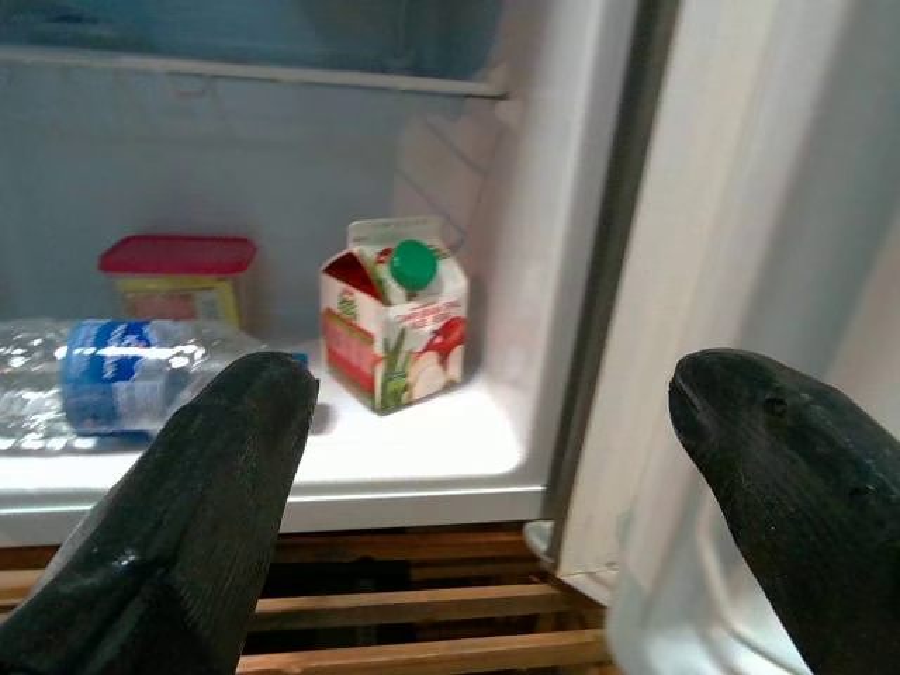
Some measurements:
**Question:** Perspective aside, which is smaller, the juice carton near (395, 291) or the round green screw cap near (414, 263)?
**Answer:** round green screw cap

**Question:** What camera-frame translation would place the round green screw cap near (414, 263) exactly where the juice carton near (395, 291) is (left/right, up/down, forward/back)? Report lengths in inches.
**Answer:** left by 0.4; down by 0.7; back by 0.2

